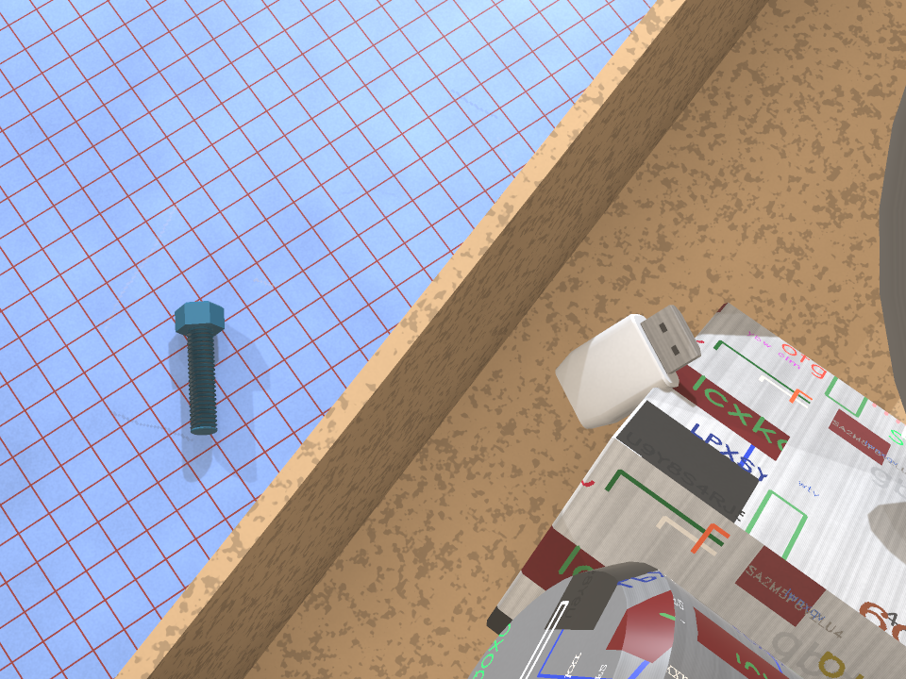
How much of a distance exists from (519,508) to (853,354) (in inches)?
4.36

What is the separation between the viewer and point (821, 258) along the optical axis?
494 mm

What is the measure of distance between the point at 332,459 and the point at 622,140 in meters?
0.132

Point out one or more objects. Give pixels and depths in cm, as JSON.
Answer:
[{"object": "bolt", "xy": [201, 360], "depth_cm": 47.1}]

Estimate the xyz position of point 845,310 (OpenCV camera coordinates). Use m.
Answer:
(0.118, -0.009, 0.489)

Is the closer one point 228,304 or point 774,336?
point 774,336

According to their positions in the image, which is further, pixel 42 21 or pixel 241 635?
pixel 42 21

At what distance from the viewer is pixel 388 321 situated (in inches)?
19.16

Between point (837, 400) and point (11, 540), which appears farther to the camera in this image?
point (11, 540)

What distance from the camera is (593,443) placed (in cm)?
47.4

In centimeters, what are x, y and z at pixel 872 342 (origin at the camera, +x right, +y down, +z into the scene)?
(12.5, 0.1, 48.6)

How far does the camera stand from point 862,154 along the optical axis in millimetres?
505

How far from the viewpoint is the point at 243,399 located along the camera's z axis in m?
0.478

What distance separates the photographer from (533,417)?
0.476m

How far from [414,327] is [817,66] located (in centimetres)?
21.4

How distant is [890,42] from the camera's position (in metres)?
0.517

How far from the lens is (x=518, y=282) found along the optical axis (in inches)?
17.13

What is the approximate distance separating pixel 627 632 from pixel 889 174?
139mm
